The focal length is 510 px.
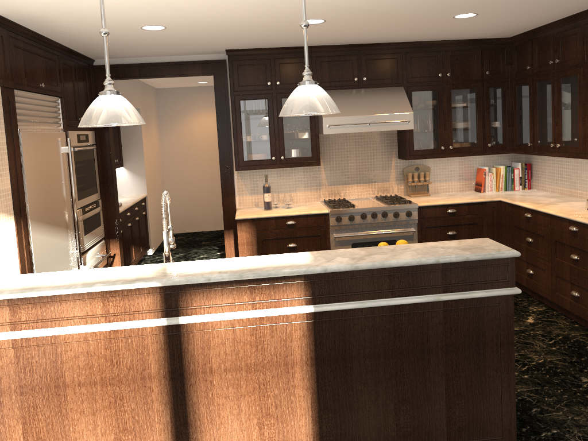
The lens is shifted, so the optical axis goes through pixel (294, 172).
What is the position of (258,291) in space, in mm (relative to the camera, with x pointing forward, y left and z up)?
(2370, 168, -558)

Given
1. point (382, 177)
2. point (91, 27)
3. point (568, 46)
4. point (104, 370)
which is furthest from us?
point (382, 177)

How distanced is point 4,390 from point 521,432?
105 inches

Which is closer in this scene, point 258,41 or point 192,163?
point 258,41

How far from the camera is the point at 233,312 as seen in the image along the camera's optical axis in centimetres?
236

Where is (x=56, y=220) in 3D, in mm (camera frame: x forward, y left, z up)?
(4085, 1913, -384)

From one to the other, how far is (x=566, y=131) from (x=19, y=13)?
452 cm

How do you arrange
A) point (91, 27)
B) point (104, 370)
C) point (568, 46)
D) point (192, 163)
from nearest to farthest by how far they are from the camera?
point (104, 370)
point (91, 27)
point (568, 46)
point (192, 163)

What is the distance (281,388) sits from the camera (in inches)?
95.2

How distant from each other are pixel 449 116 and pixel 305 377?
3.80 m

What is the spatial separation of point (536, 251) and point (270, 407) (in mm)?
3295

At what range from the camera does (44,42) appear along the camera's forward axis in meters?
4.09

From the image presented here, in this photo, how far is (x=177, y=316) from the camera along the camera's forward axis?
2.34 m

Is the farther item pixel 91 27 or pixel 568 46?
pixel 568 46

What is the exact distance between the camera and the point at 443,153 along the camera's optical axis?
5.50 metres

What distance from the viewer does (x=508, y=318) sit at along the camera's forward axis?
8.16 ft

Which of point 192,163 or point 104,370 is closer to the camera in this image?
point 104,370

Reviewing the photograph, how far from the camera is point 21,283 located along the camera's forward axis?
2366mm

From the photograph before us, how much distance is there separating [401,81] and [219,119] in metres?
2.00

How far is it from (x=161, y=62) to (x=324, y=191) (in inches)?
89.1

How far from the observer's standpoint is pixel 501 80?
5.49 m

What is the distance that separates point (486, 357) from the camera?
2503mm

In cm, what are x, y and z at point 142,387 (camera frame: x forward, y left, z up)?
(236, 71, -100)
